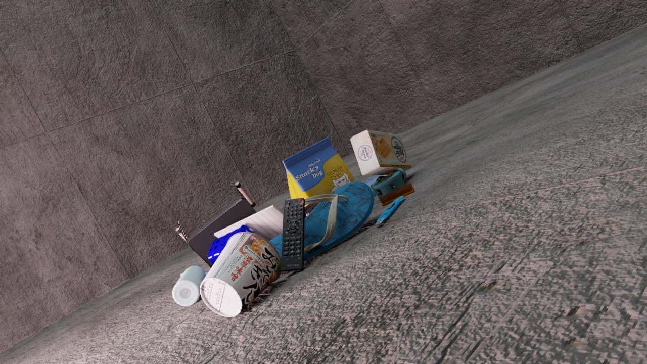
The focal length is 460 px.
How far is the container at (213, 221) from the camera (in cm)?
141.1
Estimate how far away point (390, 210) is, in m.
0.989
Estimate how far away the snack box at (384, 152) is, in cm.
125.2
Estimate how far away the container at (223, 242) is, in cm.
129.8
